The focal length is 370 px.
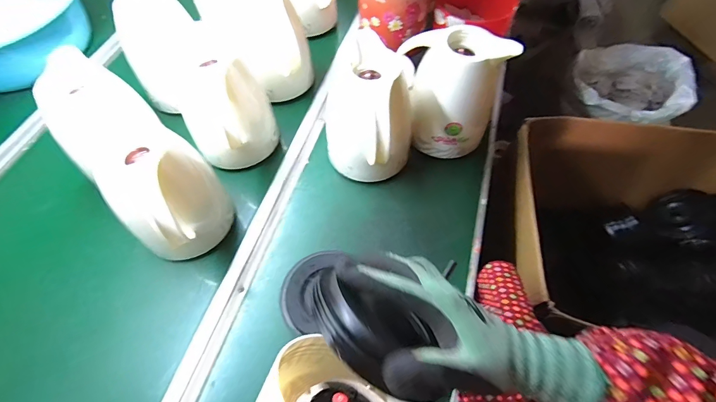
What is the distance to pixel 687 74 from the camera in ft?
6.11

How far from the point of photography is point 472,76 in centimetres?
57.6

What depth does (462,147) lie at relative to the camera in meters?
0.69

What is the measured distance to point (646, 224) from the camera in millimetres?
996

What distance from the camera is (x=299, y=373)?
332mm

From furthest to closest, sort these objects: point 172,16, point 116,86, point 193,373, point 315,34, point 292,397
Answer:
point 315,34 → point 172,16 → point 116,86 → point 193,373 → point 292,397

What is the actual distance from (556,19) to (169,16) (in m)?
1.66

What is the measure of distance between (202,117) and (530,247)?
0.64 metres

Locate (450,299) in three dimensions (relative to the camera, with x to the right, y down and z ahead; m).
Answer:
(0.076, 0.082, 0.305)

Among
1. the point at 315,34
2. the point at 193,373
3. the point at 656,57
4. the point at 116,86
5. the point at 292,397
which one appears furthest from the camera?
the point at 656,57

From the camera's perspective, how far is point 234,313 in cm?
56.6

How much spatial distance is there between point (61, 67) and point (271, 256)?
431mm

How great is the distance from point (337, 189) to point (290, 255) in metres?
0.15

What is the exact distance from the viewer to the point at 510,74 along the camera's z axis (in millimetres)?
2122

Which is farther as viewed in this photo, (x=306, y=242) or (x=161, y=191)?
(x=306, y=242)

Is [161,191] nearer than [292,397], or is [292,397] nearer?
[292,397]

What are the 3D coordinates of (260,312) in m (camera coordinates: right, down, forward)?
(-0.149, 0.171, 0.563)

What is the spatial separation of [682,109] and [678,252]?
1.02 metres

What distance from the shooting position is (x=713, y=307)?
36.21 inches

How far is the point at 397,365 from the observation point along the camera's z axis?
0.26 meters

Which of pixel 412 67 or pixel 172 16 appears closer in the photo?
pixel 412 67

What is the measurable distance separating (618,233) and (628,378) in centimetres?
89.2

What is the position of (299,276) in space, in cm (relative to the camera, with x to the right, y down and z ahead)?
(-9.1, 11.7, 57.1)
